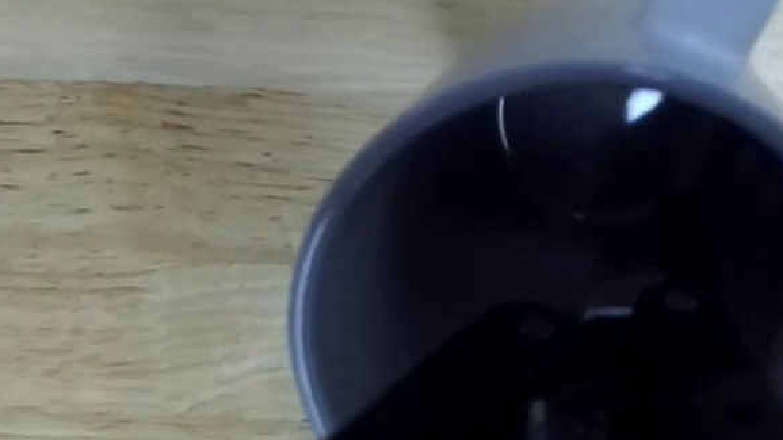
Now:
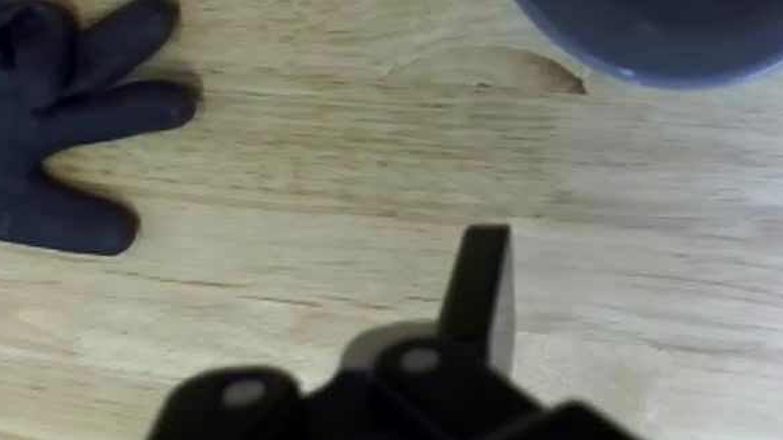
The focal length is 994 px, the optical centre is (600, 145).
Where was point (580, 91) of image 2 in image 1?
hidden
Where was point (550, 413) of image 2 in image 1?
on the gripper
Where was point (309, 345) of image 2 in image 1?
out of view
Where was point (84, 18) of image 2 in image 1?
out of view
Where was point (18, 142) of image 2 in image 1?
out of view
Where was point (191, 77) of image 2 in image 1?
out of view
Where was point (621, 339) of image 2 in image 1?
out of view
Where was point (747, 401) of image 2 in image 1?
out of view
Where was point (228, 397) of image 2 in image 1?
on the gripper
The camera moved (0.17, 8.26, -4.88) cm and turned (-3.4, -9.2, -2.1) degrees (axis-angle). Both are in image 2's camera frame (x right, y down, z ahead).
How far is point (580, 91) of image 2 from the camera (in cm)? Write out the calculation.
In image 1: hidden, so can't triangulate
Depth ≈ 35.0 cm
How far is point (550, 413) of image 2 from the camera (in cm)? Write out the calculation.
In image 1: it moves with the camera, so can't triangulate
Depth ≈ 9.8 cm
